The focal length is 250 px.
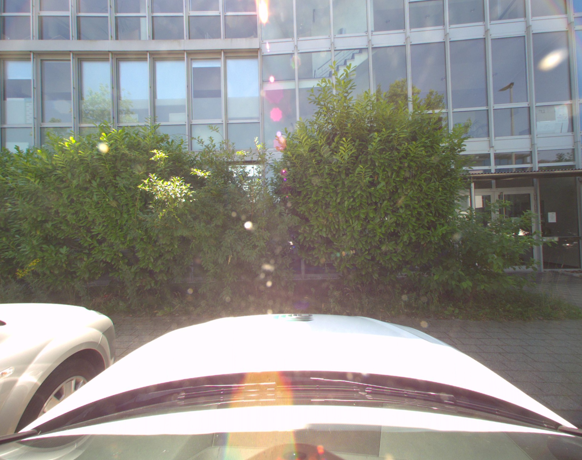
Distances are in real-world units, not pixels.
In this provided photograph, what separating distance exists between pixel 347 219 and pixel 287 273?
1.30 metres

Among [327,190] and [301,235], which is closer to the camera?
[327,190]

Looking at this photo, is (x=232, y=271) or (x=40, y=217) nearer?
(x=232, y=271)

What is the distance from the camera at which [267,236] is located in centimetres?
438

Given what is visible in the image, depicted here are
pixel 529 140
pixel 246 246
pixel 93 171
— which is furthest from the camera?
pixel 529 140

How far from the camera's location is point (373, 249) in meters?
4.08

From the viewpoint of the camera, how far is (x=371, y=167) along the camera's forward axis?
3783 mm

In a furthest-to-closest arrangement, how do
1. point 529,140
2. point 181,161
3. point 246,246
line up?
1. point 529,140
2. point 181,161
3. point 246,246

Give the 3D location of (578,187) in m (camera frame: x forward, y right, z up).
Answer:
(7.46, 8.68, 1.28)

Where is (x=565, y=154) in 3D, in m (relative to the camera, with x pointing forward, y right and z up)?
(7.74, 8.66, 2.36)

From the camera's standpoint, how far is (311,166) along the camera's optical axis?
3.73 metres

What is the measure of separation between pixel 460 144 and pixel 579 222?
6.63 m

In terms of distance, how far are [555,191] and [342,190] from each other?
29.7ft

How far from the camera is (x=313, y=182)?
3782 mm

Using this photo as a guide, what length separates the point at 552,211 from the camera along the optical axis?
8309 millimetres

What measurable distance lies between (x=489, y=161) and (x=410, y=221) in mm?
7968

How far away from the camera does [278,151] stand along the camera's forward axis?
166 inches

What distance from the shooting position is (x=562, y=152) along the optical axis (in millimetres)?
7795

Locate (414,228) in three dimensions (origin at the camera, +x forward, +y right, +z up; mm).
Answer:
(3935, 1971, 24)

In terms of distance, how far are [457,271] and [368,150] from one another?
2.26 m

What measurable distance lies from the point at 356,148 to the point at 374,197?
872mm

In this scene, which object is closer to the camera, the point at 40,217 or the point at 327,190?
the point at 327,190

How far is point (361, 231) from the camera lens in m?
4.34
